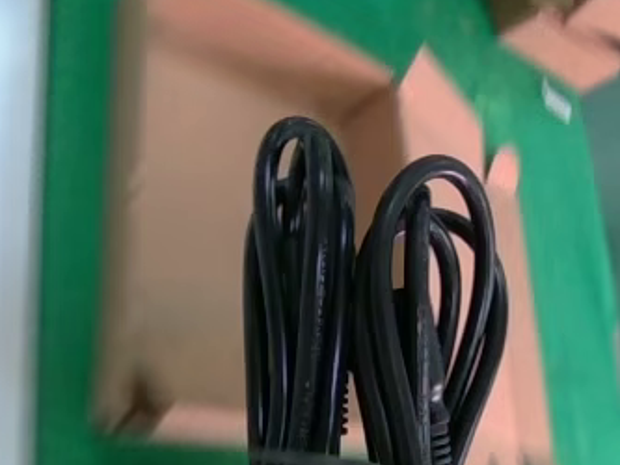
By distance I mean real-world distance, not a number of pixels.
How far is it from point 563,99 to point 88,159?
594 mm

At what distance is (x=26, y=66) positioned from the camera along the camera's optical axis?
390mm

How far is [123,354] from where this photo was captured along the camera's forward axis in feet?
1.001

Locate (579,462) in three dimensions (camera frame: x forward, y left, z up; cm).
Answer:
(58.4, -22.9, -19.5)

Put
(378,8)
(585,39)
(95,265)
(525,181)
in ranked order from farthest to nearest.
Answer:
(585,39)
(525,181)
(378,8)
(95,265)

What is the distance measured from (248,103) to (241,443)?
0.214 metres

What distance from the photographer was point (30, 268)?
0.347 meters

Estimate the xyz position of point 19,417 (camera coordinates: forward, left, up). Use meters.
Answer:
(0.318, 0.123, -0.079)

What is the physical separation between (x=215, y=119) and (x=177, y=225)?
7.9 centimetres

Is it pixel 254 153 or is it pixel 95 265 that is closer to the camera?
pixel 95 265

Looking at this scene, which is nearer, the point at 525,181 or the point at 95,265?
the point at 95,265

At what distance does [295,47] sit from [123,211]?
0.180 m

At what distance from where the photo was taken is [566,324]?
0.651m

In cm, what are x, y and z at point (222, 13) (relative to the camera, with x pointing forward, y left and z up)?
(43.9, 4.9, 12.4)

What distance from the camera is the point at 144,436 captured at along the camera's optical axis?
34.3 centimetres

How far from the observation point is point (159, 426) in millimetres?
301

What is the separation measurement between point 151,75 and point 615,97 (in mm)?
3040

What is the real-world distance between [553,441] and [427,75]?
1.018 feet

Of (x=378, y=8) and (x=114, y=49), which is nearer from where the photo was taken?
(x=114, y=49)

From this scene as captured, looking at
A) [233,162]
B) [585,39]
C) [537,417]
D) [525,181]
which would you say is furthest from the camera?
[585,39]

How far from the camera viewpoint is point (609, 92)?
3.108 m

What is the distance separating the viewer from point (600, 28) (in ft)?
2.399

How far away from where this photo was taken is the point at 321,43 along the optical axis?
0.469m
